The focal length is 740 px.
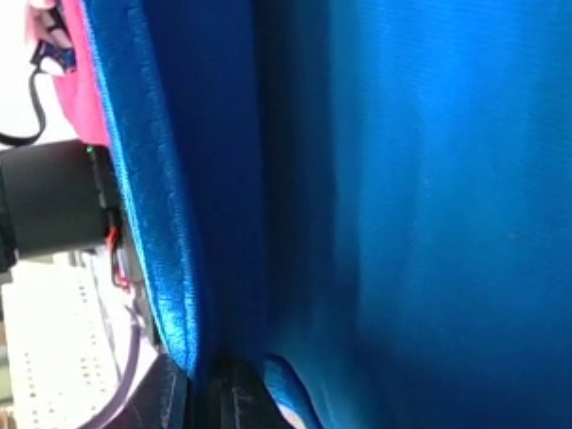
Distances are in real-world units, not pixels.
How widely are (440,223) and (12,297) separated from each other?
823mm

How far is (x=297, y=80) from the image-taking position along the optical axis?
144 mm

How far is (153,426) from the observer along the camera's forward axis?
10.1 centimetres

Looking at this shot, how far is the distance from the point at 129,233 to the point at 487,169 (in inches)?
12.65

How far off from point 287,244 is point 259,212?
0.02 meters

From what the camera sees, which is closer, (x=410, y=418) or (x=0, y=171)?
(x=410, y=418)

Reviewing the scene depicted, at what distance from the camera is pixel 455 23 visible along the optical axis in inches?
3.72

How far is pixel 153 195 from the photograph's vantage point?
0.399 ft

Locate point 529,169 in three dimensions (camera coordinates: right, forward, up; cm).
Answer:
(2.7, 8.6, 0.5)

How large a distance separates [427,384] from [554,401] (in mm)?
30

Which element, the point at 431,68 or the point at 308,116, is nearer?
the point at 431,68

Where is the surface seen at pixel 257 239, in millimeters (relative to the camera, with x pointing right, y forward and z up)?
(-6, 141, -5)

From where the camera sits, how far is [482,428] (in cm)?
10.4

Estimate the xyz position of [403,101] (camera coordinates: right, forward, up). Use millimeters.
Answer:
(17, 111, 16)

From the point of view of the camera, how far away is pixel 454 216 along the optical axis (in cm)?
10.3

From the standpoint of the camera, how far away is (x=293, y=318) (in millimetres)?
164

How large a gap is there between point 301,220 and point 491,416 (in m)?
0.07

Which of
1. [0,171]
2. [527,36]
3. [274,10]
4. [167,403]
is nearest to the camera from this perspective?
[527,36]

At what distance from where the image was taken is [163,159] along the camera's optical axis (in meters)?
0.12

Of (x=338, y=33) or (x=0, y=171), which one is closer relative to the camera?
(x=338, y=33)

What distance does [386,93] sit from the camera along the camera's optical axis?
0.377 ft

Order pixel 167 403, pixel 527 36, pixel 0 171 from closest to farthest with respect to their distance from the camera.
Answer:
1. pixel 527 36
2. pixel 167 403
3. pixel 0 171
